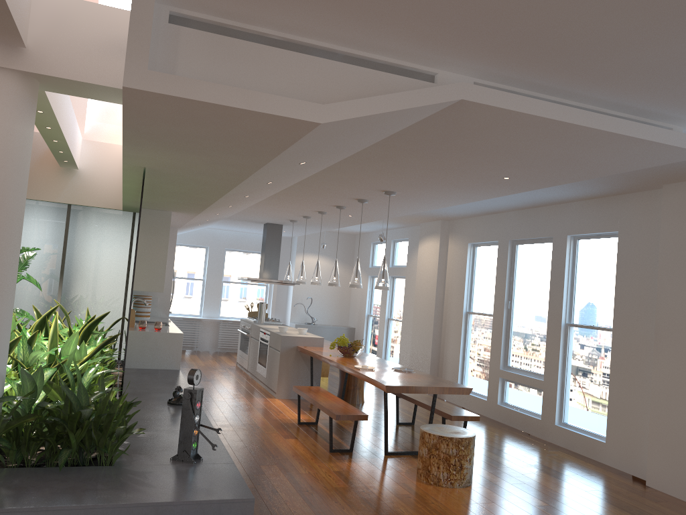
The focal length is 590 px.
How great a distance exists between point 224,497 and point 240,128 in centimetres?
191

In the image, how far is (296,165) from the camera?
4314mm

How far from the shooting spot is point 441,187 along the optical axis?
5.52 metres

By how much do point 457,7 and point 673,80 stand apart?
135cm

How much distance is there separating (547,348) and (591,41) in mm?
4817

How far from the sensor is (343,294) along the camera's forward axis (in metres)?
12.8

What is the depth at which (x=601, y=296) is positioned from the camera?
6.32 metres

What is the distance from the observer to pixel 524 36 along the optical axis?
8.78ft

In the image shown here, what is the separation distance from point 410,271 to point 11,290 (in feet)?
24.8

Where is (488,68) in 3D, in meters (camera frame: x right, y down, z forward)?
(0.75, -0.98, 3.08)

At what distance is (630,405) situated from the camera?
5689 mm

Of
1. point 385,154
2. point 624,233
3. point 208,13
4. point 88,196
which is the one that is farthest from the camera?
point 88,196

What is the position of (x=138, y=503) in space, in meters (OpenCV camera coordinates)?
(-1.01, 1.21, 2.93)

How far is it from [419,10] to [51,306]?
628cm

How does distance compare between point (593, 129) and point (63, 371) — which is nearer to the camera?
point (593, 129)

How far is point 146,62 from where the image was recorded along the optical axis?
251 cm

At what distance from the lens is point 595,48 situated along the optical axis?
2.74 meters

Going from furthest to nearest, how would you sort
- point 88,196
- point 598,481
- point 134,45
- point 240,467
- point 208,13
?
point 88,196 → point 598,481 → point 240,467 → point 208,13 → point 134,45

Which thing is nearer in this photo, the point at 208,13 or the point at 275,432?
the point at 208,13

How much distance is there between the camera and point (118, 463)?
3.50 metres

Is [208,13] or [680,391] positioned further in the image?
[680,391]

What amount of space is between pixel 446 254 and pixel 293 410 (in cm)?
355

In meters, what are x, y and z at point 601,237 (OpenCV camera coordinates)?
(2.78, -0.22, 6.38)
